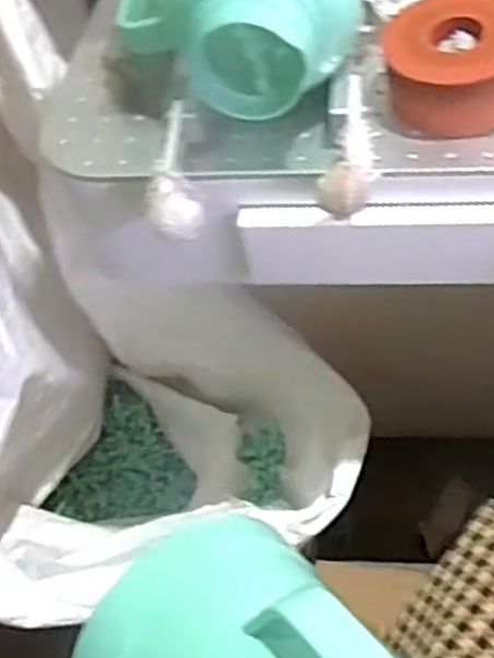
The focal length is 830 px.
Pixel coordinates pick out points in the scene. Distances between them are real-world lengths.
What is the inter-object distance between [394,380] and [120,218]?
674 mm

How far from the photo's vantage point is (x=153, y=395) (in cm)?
117.7

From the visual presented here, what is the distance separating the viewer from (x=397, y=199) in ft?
1.77

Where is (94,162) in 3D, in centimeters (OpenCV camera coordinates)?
(-10.4, -11.5, 58.9)

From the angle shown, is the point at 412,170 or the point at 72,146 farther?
the point at 72,146

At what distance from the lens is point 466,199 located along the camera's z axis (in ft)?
1.80

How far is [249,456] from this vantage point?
40.78 inches

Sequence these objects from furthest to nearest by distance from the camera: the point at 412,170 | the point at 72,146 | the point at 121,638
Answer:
1. the point at 72,146
2. the point at 412,170
3. the point at 121,638

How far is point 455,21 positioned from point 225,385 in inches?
22.96

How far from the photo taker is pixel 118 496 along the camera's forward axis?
112.4 centimetres

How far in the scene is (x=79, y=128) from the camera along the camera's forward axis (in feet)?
2.05

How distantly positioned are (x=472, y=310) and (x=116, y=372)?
20.03 inches

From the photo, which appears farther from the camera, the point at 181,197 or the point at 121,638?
the point at 181,197

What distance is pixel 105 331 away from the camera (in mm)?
1035

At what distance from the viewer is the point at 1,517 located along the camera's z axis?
100.8 centimetres

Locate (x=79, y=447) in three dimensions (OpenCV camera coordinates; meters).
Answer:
(-0.218, 0.157, 1.127)

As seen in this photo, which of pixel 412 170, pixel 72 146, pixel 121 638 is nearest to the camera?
pixel 121 638

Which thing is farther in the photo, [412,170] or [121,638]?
[412,170]

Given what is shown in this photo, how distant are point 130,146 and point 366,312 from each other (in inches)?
25.30

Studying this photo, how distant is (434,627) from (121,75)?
1.377 ft

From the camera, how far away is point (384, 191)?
536 mm

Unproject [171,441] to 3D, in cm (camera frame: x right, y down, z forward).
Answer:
(-10.1, 15.4, 115.6)

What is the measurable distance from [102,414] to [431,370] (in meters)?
0.47
